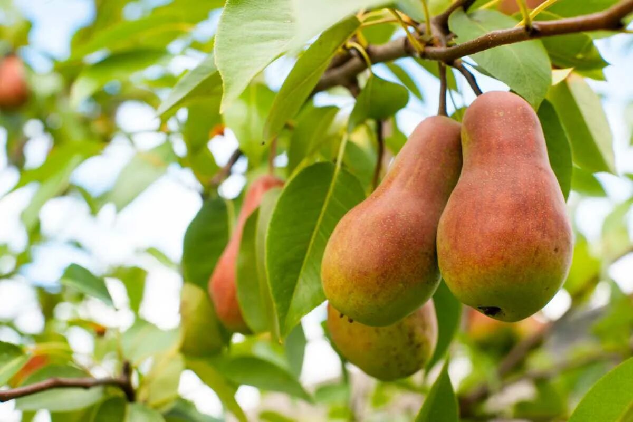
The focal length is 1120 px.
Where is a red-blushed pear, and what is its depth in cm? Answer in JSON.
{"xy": [504, 213], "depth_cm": 50.1}
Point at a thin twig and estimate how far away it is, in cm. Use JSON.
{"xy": [380, 152], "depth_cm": 65.6}
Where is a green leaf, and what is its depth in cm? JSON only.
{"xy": [305, 237], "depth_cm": 61.6}
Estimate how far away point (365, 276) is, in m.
0.526
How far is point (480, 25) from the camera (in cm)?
56.9
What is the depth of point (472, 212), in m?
0.507
